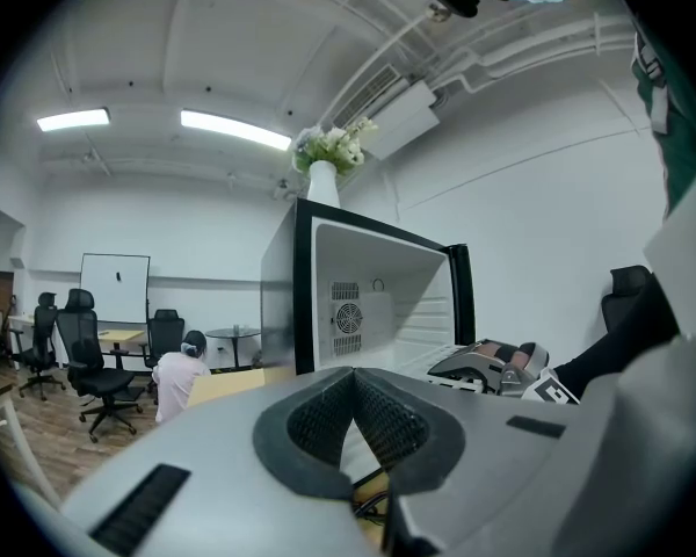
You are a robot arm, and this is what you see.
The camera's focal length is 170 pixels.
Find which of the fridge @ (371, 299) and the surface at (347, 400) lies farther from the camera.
My answer is the fridge @ (371, 299).
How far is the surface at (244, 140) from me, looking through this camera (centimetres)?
Approximately 188.4 centimetres.
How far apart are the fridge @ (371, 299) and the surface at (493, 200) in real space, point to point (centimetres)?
approx 158.6 centimetres
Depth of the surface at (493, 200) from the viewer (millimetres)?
It's roughly 1208 millimetres from the lens.
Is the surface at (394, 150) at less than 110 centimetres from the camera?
No
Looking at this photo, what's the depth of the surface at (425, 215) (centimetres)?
The depth is 176.0 centimetres.
